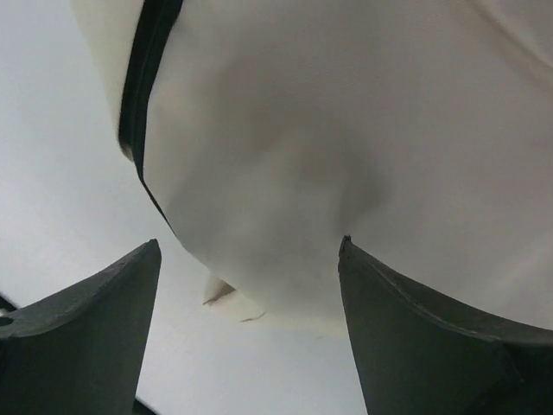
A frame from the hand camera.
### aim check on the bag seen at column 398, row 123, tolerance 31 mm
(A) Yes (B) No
B

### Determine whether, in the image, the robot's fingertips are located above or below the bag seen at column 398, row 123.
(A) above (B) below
B

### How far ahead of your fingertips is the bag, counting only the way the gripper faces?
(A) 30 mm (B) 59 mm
B

